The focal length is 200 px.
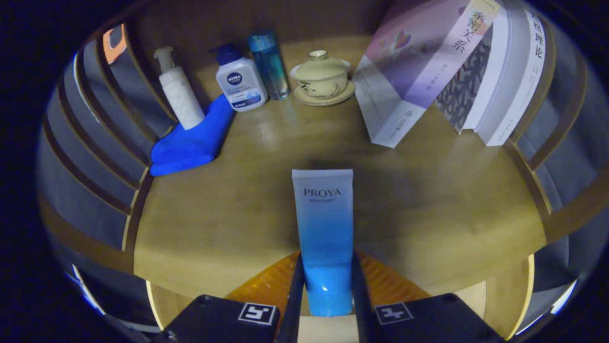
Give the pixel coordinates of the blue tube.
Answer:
(323, 229)

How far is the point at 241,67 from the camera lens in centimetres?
22.5

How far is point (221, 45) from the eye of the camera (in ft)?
0.717

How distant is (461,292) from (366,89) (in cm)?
27.2

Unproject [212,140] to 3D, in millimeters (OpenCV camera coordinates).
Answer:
(-128, -49, 249)

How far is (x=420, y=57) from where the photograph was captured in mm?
113

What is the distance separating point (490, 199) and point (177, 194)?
1.225 ft

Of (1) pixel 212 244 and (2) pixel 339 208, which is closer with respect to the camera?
(2) pixel 339 208

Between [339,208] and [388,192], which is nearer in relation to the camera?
[339,208]

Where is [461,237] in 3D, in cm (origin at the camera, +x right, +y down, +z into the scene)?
(13.3, 6.6, 12.1)

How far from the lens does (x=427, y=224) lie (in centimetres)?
13.9

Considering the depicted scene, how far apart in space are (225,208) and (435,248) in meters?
0.207

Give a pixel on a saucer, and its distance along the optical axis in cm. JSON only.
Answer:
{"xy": [315, 102], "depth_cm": 25.4}

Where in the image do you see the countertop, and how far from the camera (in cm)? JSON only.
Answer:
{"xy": [454, 198], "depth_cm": 14.4}

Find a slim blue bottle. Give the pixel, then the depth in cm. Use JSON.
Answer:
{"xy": [268, 64], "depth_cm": 24.3}

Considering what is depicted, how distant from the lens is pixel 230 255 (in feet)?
0.531

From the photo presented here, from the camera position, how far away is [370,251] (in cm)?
13.8

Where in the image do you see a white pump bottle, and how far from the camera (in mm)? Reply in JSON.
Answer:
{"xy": [178, 91], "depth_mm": 237}

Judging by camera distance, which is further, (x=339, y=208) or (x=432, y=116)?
(x=432, y=116)

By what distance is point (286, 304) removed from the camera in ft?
0.229

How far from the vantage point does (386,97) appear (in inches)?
6.67

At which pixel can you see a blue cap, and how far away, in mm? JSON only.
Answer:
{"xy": [227, 55], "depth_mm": 209}
